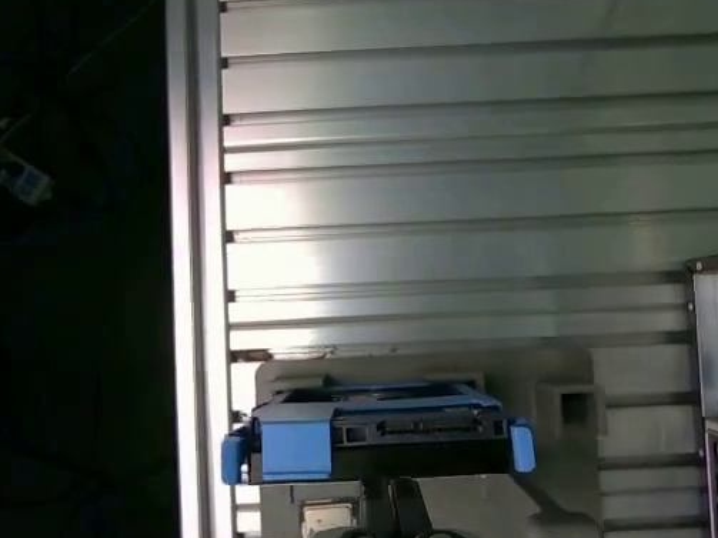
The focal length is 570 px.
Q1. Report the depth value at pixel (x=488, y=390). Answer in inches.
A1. 14.2 in from the camera.

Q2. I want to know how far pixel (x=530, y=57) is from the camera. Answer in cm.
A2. I'd say 38.4 cm.

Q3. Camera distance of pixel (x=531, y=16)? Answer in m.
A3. I'd say 0.386 m.

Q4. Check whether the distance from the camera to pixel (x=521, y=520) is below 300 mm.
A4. no

